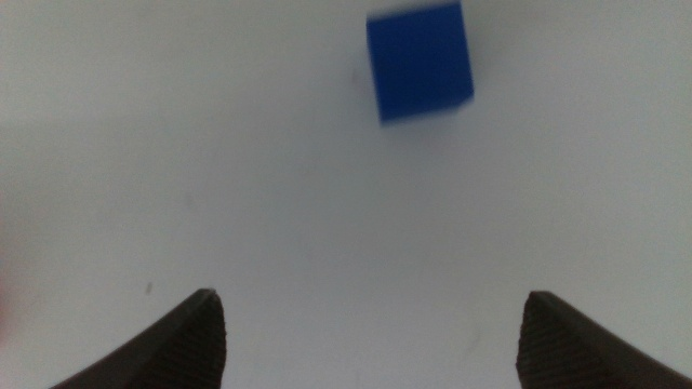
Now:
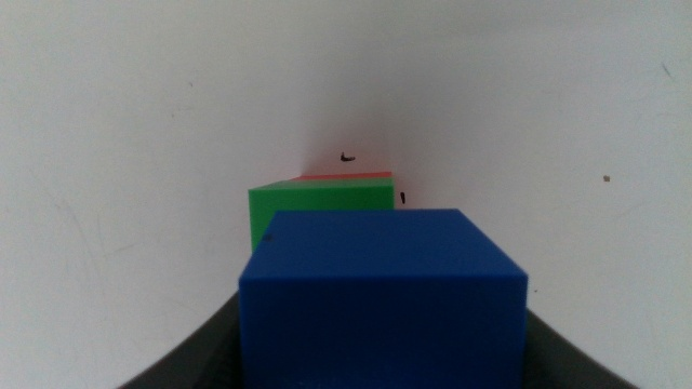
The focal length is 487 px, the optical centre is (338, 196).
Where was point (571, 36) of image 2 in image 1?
[131, 187]
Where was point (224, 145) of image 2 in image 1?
out of view
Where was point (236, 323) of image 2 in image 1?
on the gripper
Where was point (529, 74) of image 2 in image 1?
[101, 214]
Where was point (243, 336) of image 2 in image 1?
on the gripper
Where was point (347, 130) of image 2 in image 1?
out of view
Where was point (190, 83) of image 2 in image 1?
out of view
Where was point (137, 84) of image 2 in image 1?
out of view
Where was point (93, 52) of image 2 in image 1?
out of view
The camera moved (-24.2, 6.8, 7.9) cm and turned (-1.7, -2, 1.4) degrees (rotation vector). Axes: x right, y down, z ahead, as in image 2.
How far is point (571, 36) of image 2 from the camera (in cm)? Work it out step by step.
Same point in image 1: (131, 187)
Lens distortion: small
Corrected for the turn = (131, 187) rotated by (1.7, 2, -1.4) degrees = (150, 178)
Shift in x = 150 - 571 = -421 px
Pixels from centre = 150 - 338 = -188 px
Depth = (focal length · move right - pixels from centre · move ahead) / shift = (487 · (-24.2) - (-188) · 7.9) / (-421) = (-11785.4 - (-1485.2)) / (-421) = -10300.2 / (-421) = 24.5 cm
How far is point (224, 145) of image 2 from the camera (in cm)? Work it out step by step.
Same point in image 1: out of view, so can't triangulate
Estimated depth ≈ 26.7 cm
